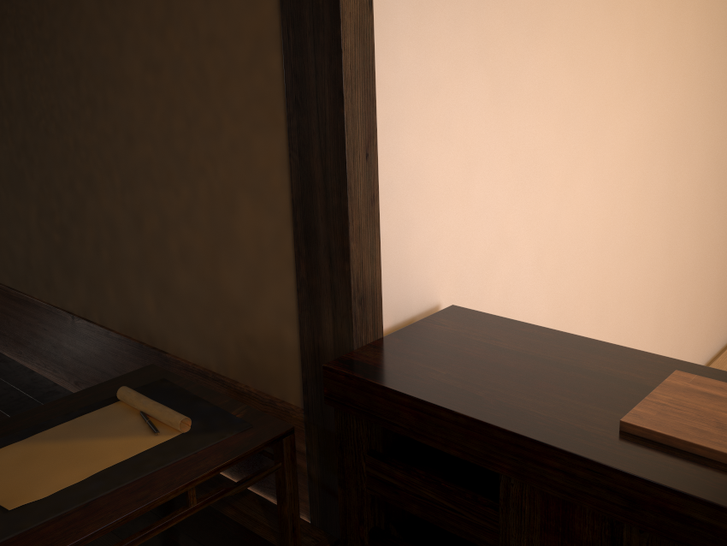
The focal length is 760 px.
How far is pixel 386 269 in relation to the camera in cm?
184

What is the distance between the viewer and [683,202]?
331cm

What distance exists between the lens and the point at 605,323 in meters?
2.88

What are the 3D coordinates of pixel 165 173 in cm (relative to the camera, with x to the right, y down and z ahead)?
(-55, -28, 212)

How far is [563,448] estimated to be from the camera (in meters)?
1.30

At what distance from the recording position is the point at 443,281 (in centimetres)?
203

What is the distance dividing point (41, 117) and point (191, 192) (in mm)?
837

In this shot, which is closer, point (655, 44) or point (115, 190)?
point (115, 190)

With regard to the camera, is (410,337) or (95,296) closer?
(410,337)

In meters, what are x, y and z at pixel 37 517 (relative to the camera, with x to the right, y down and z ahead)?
(-0.63, 0.47, 1.51)

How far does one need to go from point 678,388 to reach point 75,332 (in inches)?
80.7

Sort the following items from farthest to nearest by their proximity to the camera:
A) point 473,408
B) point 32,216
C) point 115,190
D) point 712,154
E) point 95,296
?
point 712,154 > point 32,216 > point 95,296 > point 115,190 > point 473,408

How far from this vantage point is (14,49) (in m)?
2.56

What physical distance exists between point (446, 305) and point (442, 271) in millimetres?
99

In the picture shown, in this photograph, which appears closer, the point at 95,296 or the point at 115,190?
the point at 115,190

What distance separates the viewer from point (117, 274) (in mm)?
2438

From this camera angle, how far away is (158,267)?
2.26 meters

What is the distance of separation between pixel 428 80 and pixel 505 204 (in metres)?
0.52

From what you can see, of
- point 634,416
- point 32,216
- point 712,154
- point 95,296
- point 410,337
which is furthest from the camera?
point 712,154

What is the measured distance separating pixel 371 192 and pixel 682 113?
202 centimetres

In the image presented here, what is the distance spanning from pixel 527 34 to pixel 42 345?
2.10m

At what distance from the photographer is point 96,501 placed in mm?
1553

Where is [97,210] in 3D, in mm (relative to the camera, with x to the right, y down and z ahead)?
(-848, -201, 2428)
